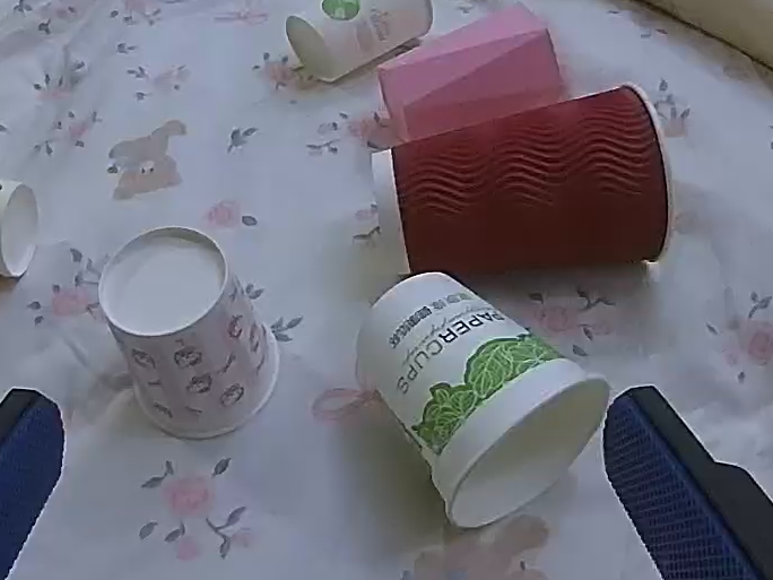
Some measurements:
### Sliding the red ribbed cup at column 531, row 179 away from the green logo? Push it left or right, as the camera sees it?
Right

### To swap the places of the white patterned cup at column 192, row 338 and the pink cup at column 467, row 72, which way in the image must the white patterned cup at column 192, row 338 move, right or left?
Right

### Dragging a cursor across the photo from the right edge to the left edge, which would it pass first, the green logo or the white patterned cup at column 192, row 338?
The green logo

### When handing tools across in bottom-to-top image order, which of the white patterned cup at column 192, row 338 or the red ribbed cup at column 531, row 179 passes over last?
The red ribbed cup

